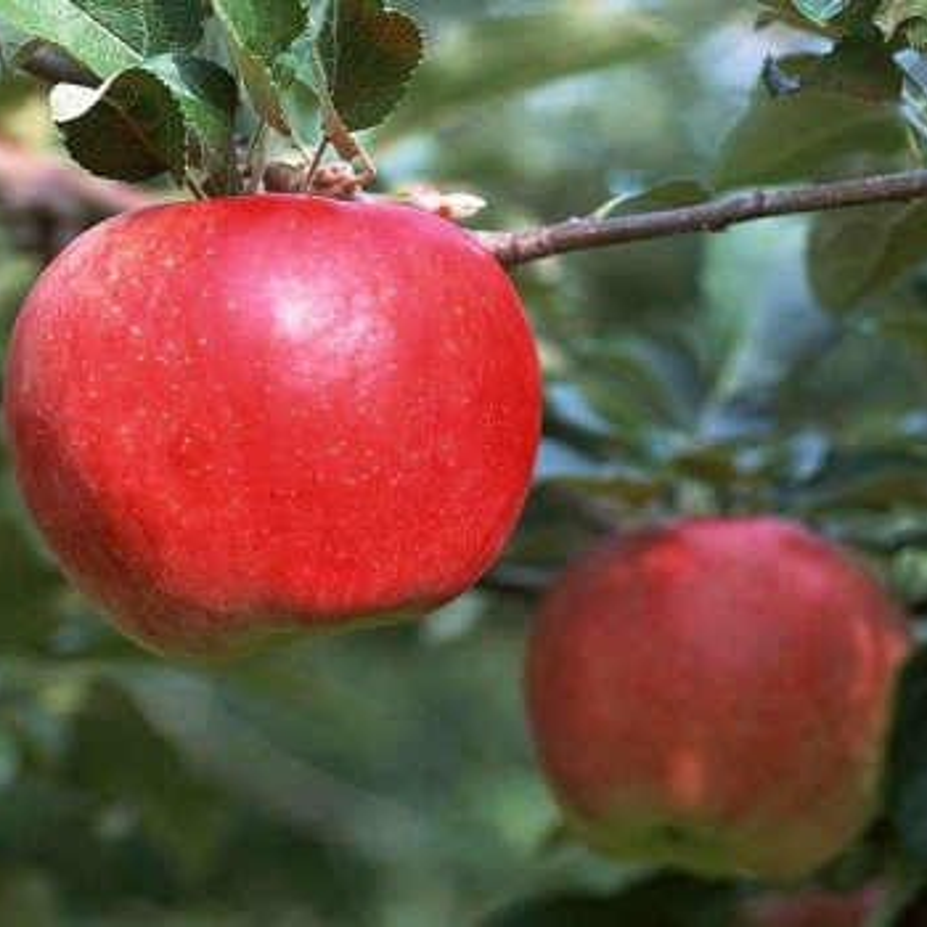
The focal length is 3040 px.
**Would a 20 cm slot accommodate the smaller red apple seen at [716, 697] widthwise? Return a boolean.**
True

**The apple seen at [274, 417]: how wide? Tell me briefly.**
It measures about 8.4 cm.

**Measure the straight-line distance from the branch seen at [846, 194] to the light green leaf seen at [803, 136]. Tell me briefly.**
Roughly 10.7 cm in a straight line.

